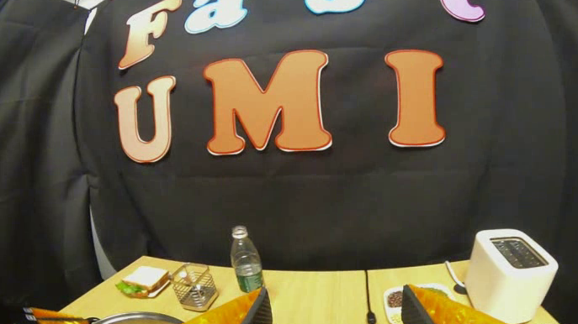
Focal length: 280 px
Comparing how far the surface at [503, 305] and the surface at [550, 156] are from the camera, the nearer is the surface at [503, 305].
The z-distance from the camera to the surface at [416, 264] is 68.8 cm.
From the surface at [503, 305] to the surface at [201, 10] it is 119.2 cm.
